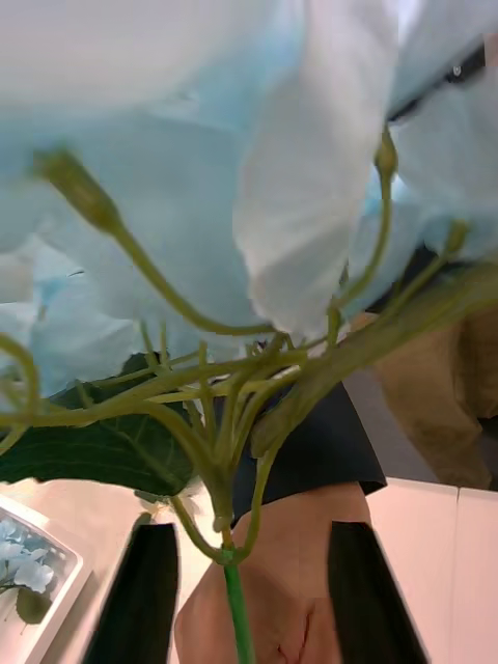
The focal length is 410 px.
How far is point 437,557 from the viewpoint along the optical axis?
0.406 metres

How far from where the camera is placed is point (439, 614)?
37.5 centimetres

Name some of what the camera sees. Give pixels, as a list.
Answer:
- blue flower [209,156]

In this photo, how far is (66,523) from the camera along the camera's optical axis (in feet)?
2.195

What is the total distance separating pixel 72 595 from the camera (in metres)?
0.534

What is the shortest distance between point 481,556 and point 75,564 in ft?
1.664

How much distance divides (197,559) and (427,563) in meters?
0.277

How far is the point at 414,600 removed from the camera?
1.280 feet

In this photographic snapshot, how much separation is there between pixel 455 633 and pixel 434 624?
0.018 meters

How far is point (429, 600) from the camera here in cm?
38.6

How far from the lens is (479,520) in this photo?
0.410 metres

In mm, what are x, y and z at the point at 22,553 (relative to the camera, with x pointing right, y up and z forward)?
(-317, -316, 578)

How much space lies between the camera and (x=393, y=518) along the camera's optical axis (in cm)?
45.0

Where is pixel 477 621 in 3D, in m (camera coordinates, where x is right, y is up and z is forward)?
(0.209, -0.258, 0.360)

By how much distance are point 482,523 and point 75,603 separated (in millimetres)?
529
